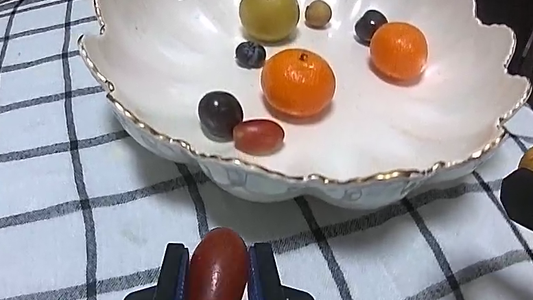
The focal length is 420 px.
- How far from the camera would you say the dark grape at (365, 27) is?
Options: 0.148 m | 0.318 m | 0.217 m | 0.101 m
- 0.318 m
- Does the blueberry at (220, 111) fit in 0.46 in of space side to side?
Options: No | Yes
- No
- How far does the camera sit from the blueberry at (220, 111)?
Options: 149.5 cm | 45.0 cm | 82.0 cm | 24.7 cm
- 24.7 cm
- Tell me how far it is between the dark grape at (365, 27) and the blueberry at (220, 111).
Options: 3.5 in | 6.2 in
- 6.2 in
